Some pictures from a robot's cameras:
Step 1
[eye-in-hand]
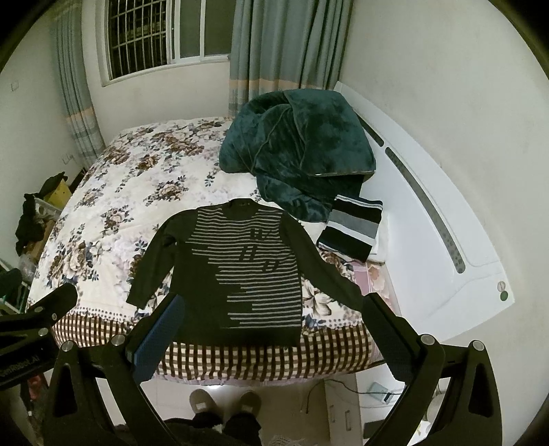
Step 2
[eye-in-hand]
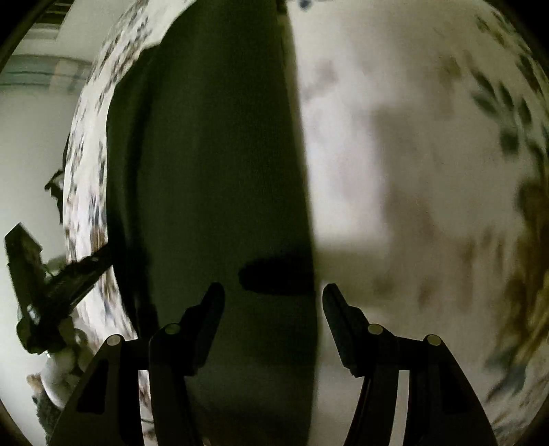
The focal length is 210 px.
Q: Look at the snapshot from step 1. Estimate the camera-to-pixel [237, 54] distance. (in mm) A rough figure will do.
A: Somewhere near 1089 mm.
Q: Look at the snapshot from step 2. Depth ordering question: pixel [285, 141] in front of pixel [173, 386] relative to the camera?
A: no
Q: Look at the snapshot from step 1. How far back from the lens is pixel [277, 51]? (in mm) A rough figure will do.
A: About 1096 mm.
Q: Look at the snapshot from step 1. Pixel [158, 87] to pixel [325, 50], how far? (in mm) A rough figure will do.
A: They're about 1264 mm apart.
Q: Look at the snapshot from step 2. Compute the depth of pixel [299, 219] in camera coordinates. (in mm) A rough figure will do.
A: Roughly 138 mm.
